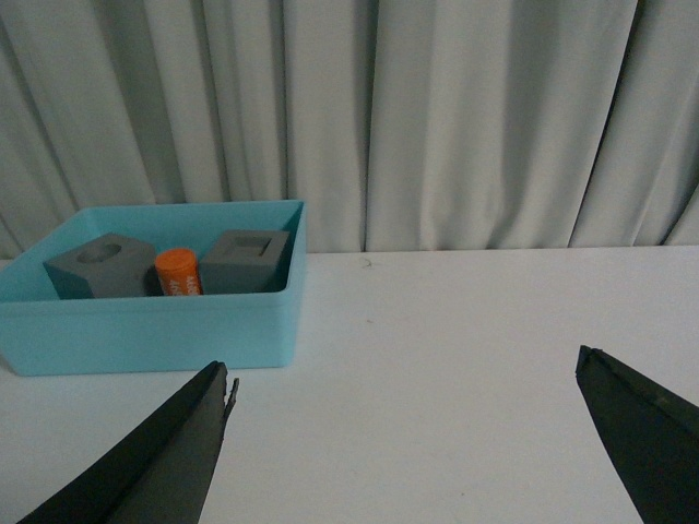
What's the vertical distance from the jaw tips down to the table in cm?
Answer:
27.0 cm.
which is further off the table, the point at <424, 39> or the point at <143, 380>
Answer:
The point at <424, 39>.
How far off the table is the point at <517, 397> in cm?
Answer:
0.0 cm.
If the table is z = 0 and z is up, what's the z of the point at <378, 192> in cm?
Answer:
10.8 cm.
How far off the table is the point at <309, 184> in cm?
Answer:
12.3 cm.
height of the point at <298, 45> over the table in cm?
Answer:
30.5 cm.
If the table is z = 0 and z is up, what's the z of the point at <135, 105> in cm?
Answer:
23.6 cm.
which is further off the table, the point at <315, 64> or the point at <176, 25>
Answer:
The point at <176, 25>.
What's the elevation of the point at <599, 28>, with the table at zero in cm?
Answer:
31.6 cm.
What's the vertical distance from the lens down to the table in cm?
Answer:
34.1 cm.
